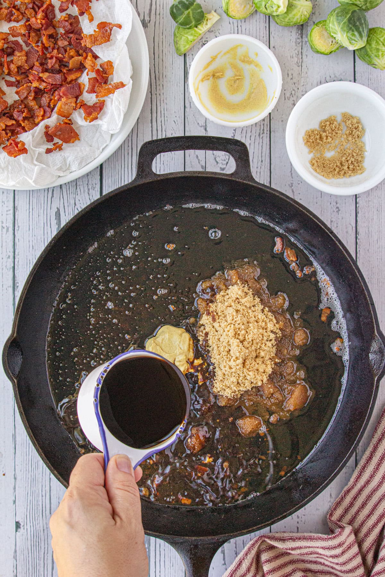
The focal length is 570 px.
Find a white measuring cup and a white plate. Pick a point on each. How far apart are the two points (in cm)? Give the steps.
White measuring cup: pixel (98, 423), depth ≈ 42.7 cm
White plate: pixel (133, 104), depth ≈ 52.0 cm
Gap in the image plane ≈ 26.8 cm
Depth gap = 52.0 - 42.7 = 9.3 cm
Total distance = √(gap in the image plane² + depth gap²) = √(26.8² + 9.3²) = 28.4 cm
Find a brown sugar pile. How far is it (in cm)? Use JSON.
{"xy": [239, 340], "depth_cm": 50.3}
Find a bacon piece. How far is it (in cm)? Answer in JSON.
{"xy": [99, 34], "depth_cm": 49.4}
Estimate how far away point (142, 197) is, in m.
0.536
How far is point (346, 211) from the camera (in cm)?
54.6
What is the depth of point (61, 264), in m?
0.541
